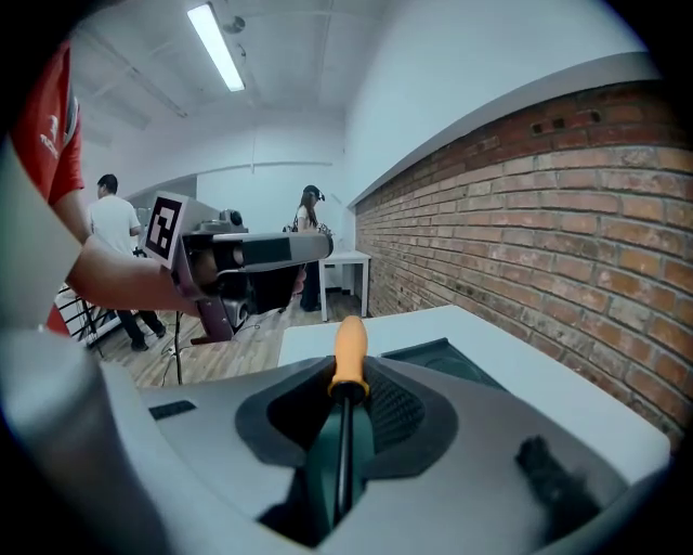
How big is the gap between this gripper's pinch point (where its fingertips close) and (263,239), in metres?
0.103

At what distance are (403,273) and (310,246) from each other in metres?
1.120

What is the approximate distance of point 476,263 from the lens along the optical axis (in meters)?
0.552

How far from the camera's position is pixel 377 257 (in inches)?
66.03

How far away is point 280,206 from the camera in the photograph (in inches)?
91.24

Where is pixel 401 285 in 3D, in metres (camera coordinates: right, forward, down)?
(0.403, 1.206, 0.066)

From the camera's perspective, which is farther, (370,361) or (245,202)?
(245,202)

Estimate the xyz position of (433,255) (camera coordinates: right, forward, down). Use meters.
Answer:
(0.460, 0.817, -0.116)

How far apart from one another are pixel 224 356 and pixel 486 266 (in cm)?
187.3

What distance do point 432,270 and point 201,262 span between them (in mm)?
931

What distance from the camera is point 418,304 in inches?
38.82

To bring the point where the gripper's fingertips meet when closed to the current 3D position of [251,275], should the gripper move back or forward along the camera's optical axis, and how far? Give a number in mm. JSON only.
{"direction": "forward", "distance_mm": 49}

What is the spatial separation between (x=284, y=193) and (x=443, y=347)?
272.5 cm

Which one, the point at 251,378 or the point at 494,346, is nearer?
the point at 251,378

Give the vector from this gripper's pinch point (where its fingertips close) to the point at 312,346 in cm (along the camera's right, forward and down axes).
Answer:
(-7.4, 24.6, 10.5)

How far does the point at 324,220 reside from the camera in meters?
2.528

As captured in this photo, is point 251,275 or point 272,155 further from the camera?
point 272,155

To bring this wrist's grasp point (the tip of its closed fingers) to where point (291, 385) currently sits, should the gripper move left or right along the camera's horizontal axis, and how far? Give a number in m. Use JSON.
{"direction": "left", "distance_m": 0.018}

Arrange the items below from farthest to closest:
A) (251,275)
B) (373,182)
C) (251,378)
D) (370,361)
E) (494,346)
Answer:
(373,182), (494,346), (251,275), (370,361), (251,378)

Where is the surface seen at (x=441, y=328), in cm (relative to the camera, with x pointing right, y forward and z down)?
(26.4, 41.7, 14.7)

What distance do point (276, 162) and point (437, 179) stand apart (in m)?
2.433

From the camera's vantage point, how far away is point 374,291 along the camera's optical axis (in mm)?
1863

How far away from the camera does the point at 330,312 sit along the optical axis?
7.197 feet

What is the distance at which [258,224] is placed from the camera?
2298 millimetres

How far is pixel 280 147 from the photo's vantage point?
6.697 ft

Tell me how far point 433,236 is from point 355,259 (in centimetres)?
106.0

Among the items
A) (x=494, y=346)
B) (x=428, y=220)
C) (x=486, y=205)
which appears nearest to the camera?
(x=494, y=346)
